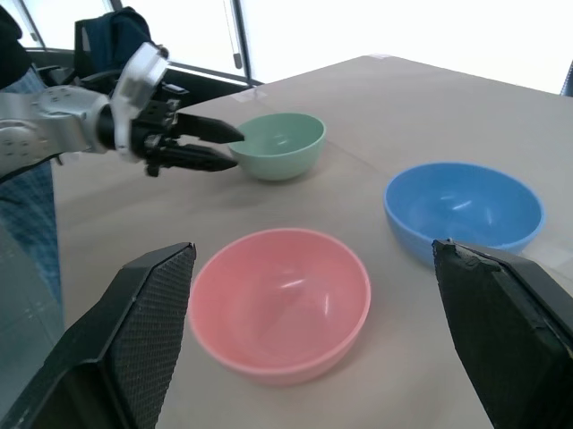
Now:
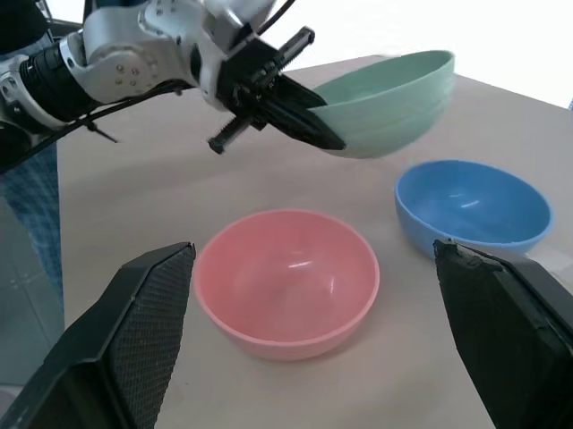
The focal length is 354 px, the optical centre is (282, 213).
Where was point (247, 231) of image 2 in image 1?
[237, 257]
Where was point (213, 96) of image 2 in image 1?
moved
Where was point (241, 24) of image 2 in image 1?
moved
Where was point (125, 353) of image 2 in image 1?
on the gripper
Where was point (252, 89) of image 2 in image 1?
moved
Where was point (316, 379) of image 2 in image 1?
[315, 401]
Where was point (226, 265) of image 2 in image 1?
[219, 293]
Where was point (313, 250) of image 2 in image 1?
[306, 269]
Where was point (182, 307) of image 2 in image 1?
on the gripper
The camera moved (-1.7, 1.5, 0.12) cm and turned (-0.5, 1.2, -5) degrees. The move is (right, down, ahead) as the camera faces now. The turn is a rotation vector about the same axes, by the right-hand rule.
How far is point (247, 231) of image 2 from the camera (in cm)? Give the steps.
Same point in image 1: (237, 257)
Lens distortion: small
With the camera's turn undone = (237, 257) rotated by (0.5, -1.2, 5) degrees = (226, 250)
Shift in x = 226 - 247 = -21 px
Pixels from centre = 226 - 282 = -56 px
Depth = (focal length × move right - pixels from centre × move ahead) / shift = (354 × (-1.7) - (-56) × 0.12) / (-21) = (-601.8 - (-6.72)) / (-21) = -595.08 / (-21) = 28.3 cm
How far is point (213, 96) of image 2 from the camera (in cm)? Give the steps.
Same point in image 1: it moved, so can't triangulate
Depth ≈ 27.6 cm
